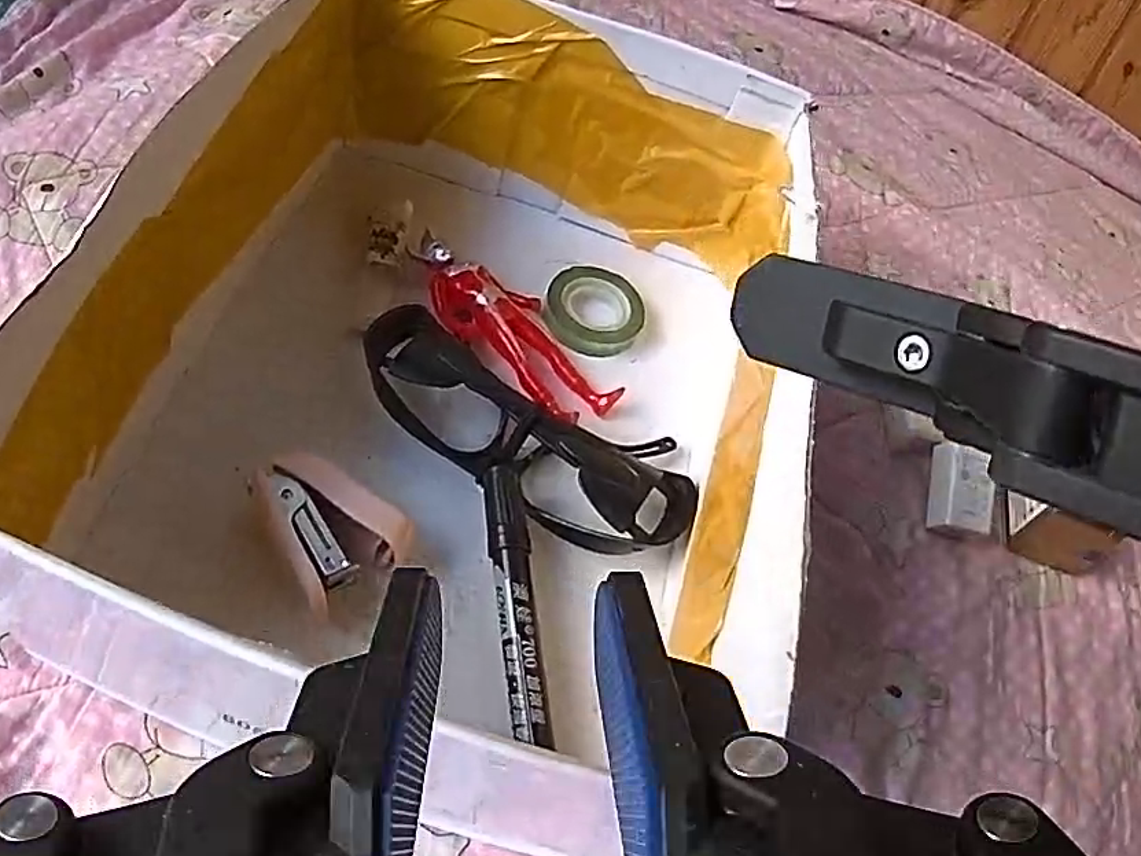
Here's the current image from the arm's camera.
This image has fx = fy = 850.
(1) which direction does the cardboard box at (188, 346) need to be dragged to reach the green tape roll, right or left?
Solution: Right.
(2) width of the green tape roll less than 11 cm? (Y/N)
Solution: Y.
